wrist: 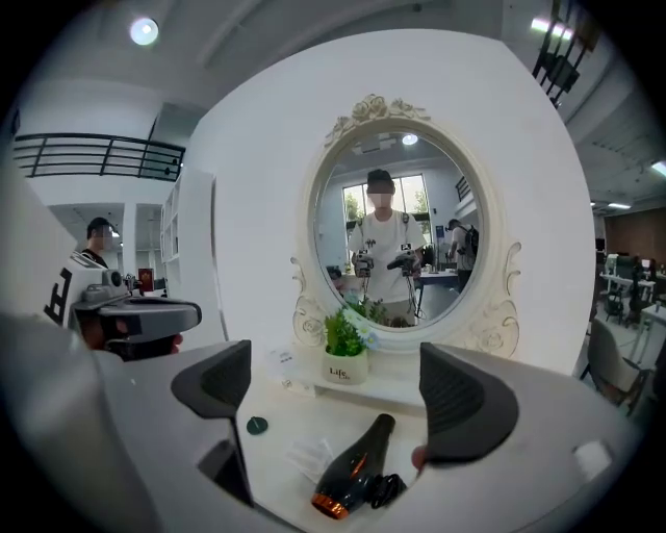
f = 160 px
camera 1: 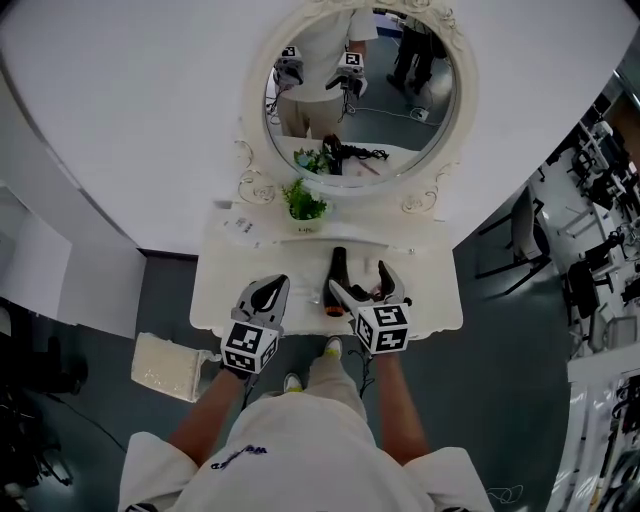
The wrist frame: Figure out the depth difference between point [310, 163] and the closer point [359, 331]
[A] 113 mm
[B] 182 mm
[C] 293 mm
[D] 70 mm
A
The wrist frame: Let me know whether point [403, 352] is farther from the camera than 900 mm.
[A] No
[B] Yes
A
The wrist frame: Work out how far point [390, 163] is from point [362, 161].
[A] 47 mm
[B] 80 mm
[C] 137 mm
B
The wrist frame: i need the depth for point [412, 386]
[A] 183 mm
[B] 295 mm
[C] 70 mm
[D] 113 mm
B
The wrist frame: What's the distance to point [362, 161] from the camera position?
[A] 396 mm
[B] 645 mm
A
